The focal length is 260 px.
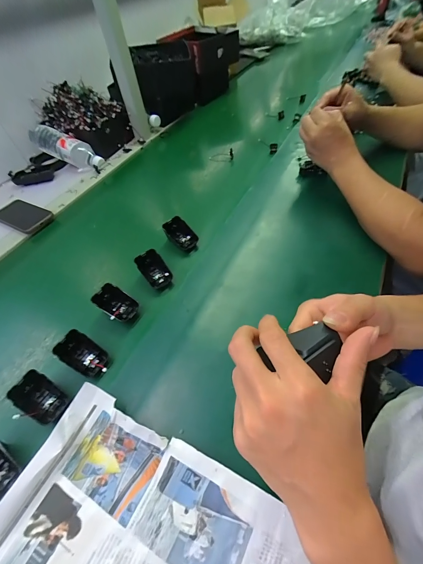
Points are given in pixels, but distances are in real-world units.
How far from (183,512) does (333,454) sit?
0.691ft

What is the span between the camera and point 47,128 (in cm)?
74.4

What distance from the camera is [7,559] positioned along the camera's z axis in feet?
0.880

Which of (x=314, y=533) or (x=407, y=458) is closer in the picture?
(x=314, y=533)

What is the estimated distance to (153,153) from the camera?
2.783 ft

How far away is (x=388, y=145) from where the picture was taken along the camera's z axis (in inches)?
27.10

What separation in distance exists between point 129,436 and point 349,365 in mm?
257

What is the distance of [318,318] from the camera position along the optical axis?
256 millimetres

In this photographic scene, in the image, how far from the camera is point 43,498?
294mm

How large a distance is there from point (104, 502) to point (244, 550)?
15.4 cm

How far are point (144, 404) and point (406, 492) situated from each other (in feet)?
1.009

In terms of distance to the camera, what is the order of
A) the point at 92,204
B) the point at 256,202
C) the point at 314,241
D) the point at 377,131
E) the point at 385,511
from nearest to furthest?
1. the point at 385,511
2. the point at 314,241
3. the point at 256,202
4. the point at 377,131
5. the point at 92,204

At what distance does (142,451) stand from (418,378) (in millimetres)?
485

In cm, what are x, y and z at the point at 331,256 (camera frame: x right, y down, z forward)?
(22.6, -4.7, 49.8)

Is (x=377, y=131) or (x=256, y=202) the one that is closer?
(x=256, y=202)

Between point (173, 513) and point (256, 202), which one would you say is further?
point (256, 202)

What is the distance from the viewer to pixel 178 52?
0.847 m

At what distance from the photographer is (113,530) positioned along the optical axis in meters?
0.274

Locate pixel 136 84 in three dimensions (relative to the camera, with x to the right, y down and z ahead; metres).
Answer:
(-0.208, -0.544, 0.731)

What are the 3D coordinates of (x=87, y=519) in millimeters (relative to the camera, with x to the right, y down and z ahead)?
(-132, 252, 281)

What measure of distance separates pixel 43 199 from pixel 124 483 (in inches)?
27.95

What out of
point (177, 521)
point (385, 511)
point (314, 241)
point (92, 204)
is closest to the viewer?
point (177, 521)

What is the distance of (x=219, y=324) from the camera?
0.410 metres
